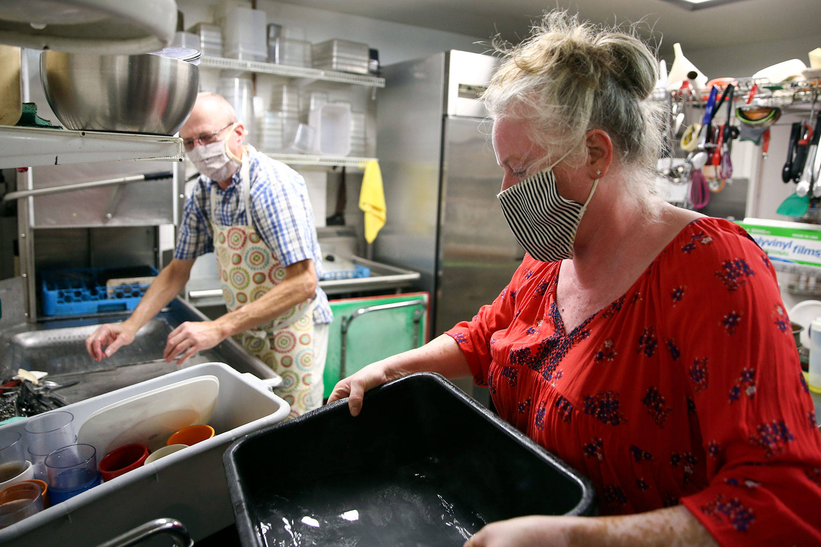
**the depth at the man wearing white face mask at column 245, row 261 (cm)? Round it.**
238 cm

